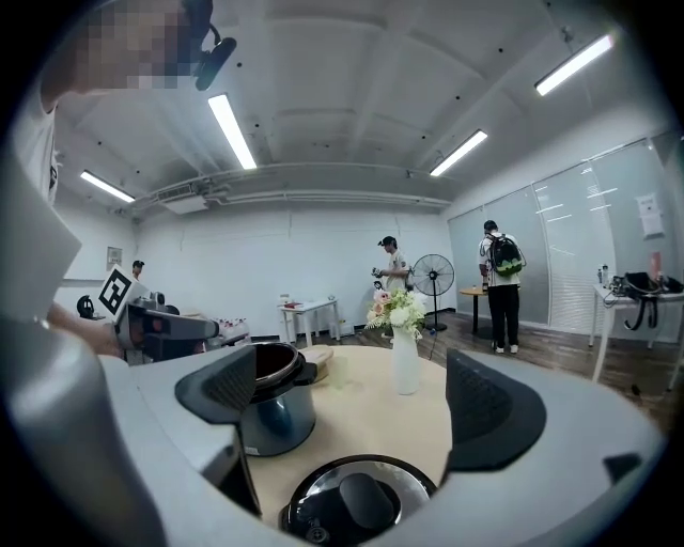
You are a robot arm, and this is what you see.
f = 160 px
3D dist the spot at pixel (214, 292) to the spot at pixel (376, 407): 3.80 m.
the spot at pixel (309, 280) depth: 3.27 m.
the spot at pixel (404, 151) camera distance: 2.98 m.
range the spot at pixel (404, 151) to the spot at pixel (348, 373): 4.16 m.
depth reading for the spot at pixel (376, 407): 0.39 m.
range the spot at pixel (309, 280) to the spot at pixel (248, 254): 1.41 m.
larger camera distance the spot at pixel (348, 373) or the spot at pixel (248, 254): The spot at pixel (248, 254).
